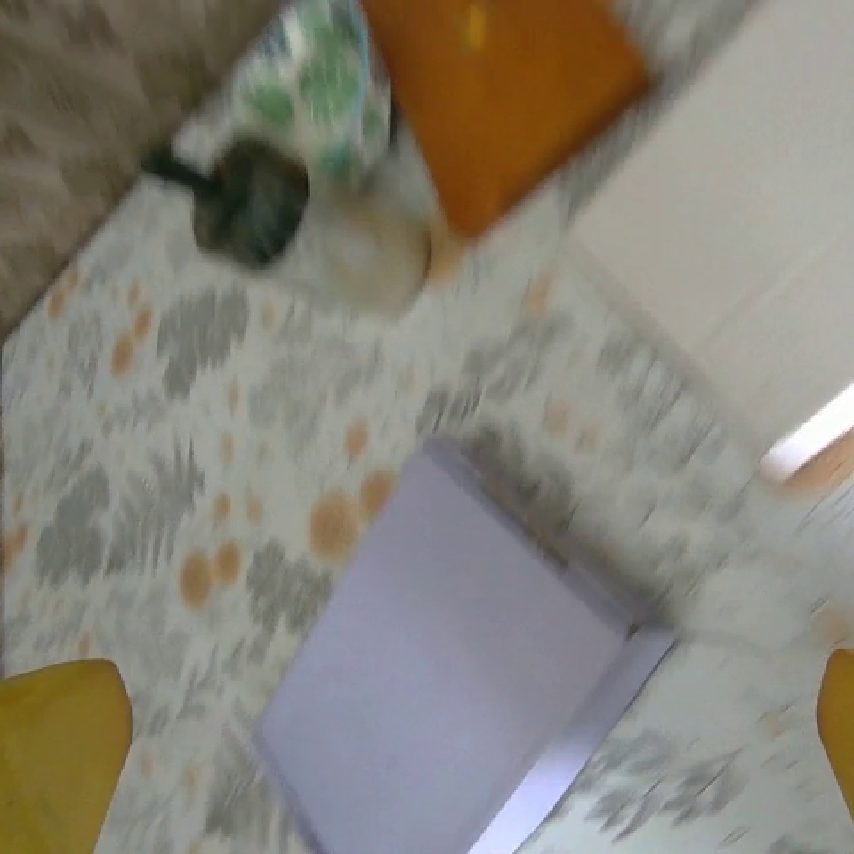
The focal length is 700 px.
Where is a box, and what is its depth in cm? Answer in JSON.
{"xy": [470, 662], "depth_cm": 29.5}
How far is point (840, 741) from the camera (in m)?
0.090
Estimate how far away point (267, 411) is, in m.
0.465
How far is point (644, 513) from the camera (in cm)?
29.0
